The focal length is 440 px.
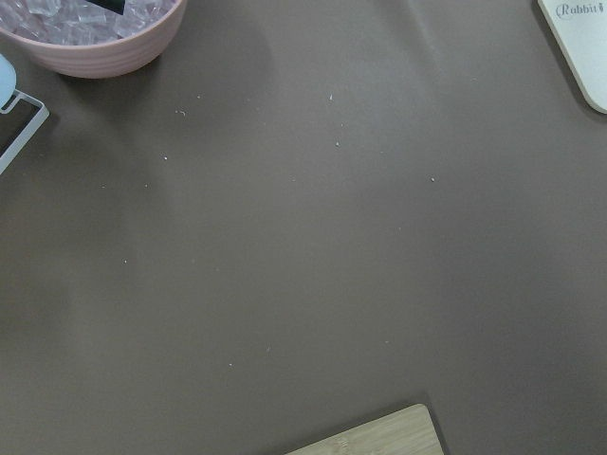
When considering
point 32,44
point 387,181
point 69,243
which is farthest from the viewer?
point 387,181

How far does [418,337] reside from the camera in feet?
1.395

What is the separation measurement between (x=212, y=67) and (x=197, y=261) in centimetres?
21.6

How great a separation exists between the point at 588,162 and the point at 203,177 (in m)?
0.453

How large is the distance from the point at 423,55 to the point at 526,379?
381mm

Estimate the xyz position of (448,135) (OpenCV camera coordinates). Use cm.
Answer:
(16.5, -10.9, 50.5)

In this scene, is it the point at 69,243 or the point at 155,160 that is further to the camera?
the point at 155,160

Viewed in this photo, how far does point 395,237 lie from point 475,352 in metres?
0.136

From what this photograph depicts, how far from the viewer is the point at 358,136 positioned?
1.587 feet

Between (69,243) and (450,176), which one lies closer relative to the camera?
(69,243)

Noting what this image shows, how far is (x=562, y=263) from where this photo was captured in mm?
480

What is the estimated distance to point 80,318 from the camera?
0.378 meters

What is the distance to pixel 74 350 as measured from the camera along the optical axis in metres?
0.369

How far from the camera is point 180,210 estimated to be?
42.3cm

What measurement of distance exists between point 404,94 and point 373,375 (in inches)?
12.40

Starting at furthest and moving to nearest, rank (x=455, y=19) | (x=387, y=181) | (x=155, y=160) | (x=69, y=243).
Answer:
(x=455, y=19) > (x=387, y=181) > (x=155, y=160) > (x=69, y=243)

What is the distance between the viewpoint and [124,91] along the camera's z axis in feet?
1.479

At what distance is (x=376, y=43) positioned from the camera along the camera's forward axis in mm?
528

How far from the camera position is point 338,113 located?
48.8 centimetres

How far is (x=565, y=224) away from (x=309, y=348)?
325 millimetres

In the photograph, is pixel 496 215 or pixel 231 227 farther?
pixel 496 215

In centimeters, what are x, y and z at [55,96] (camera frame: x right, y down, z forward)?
(-24.6, -13.3, 43.6)

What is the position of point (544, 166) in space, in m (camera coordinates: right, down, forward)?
(0.282, -0.075, 0.516)
